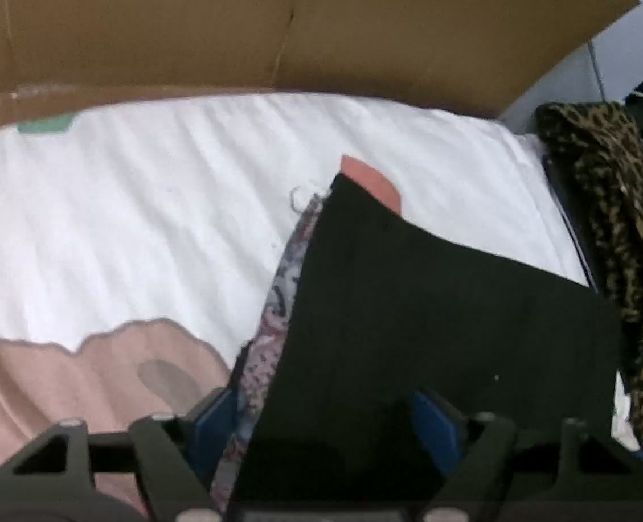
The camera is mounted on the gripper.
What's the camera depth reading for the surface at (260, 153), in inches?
10.0 inches
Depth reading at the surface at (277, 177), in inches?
9.8 inches
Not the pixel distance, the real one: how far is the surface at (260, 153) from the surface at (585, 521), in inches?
9.7 inches
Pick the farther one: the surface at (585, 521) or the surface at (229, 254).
the surface at (229, 254)
